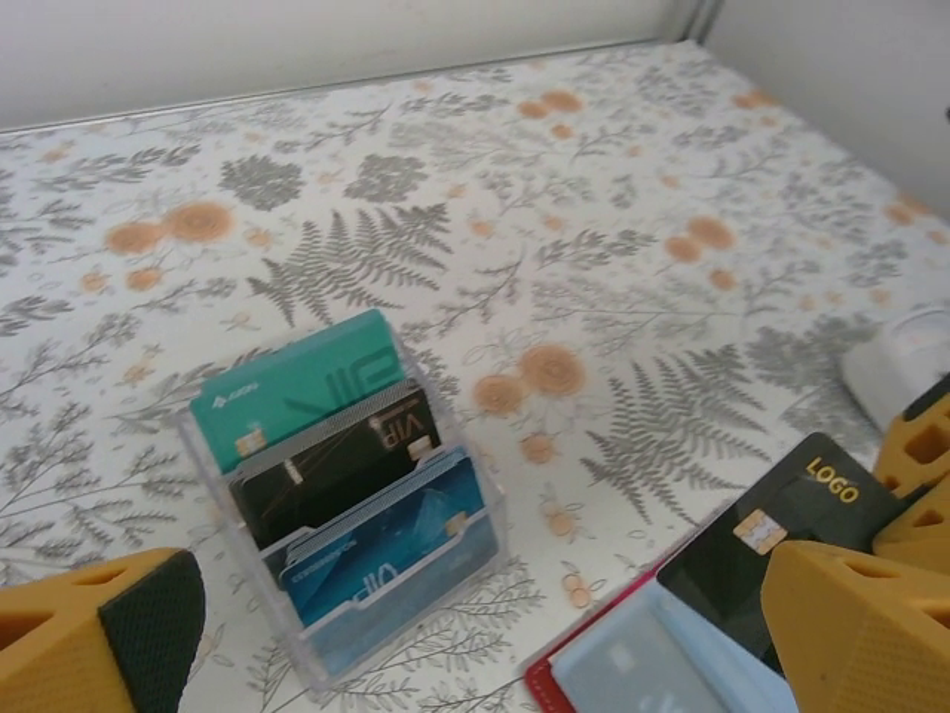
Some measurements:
<question>To carry something from the black card at pixel <817, 496> over to the teal card at pixel <264, 400>, which direction in the camera image does the arm travel, left or right?</question>
<answer>Left.</answer>
<question>If you cut the photo vertically between the black card at pixel <817, 496> and the dark card at pixel <354, 453>, would the dark card at pixel <354, 453> be on the right-hand piece?</question>
<answer>No.</answer>
<question>Would the teal card at pixel <264, 400> be on the left or right hand side of a person looking over the camera's shoulder?</question>
<answer>Left.</answer>
